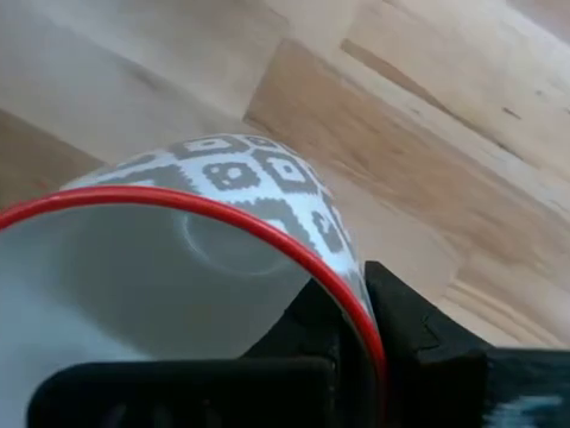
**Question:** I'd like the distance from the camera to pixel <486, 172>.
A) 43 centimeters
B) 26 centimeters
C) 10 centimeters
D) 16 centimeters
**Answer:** D)

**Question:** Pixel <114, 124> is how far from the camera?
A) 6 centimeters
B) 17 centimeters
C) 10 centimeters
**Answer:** B)

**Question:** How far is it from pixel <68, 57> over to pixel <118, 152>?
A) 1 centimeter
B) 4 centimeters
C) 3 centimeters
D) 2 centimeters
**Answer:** B)

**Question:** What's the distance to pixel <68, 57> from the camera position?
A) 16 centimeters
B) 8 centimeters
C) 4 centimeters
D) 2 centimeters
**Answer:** A)

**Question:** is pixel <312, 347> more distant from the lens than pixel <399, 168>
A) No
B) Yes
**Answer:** A)

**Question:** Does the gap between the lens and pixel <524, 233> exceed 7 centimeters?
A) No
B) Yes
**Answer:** B)

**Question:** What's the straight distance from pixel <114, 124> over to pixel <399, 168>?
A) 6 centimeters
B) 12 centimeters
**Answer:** B)

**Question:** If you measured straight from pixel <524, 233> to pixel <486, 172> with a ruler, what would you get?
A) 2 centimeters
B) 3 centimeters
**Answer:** B)

